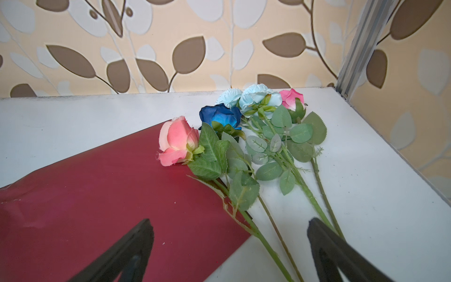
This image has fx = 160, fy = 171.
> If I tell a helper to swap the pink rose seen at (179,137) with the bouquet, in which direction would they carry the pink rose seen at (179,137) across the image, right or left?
Right
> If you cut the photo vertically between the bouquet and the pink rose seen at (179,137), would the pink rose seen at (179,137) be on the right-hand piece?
No
